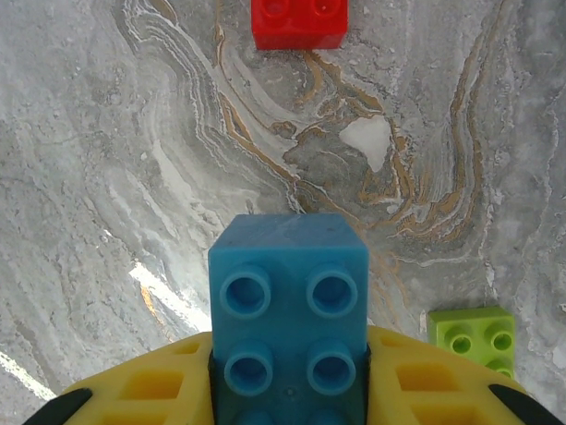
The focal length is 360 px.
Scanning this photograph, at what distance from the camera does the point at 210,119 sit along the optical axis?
14.1cm

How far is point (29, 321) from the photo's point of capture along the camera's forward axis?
0.511 feet

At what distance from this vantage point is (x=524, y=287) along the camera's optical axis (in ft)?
0.496

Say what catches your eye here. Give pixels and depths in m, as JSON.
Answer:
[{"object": "lime-green brick", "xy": [471, 339], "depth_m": 0.140}, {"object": "loose red brick", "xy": [299, 17], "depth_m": 0.116}, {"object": "blue brick", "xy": [290, 302], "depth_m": 0.071}]

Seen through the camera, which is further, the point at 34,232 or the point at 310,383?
the point at 34,232

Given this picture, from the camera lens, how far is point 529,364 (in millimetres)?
157

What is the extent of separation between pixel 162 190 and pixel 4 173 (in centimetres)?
6.5

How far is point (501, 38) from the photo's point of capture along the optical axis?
135 mm

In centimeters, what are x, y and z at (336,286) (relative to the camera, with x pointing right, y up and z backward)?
(1.1, -1.5, -7.1)

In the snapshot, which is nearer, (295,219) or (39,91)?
(295,219)

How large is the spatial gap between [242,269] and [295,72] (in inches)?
3.76

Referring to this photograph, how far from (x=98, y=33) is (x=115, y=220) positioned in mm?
72

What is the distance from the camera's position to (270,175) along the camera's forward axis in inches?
5.68

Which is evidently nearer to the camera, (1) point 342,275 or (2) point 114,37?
(1) point 342,275

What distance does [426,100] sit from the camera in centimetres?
13.9

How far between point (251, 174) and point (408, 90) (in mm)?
69

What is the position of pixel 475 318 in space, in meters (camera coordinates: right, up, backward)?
(0.078, -0.043, -0.145)

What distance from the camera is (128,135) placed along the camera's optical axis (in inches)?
5.60
